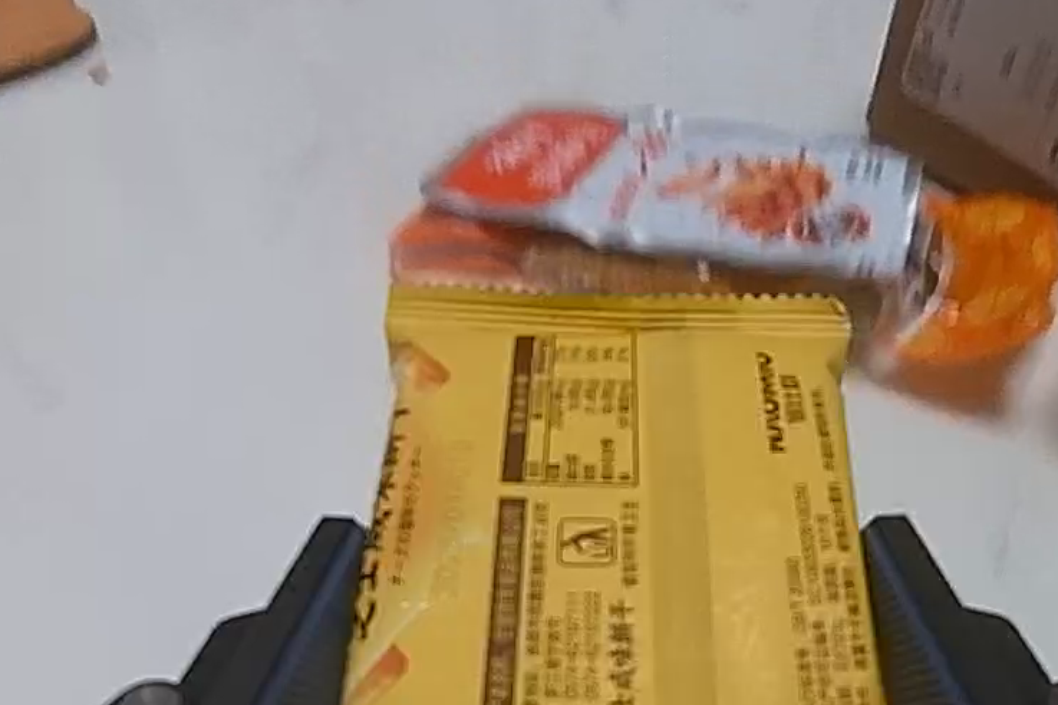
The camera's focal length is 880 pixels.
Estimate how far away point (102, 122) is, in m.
0.272
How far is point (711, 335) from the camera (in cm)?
13.9
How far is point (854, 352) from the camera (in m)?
0.212
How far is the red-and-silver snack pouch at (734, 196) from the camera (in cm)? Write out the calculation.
True size ≈ 12.5 cm
Edge pixels: (454, 155), (922, 224)
Size in the image = √((922 − 454)² + (224 − 155)²) = 473 px
Distance = focal length × true size ÷ size in the image = 880 × 12.5 ÷ 473 = 23.3 cm
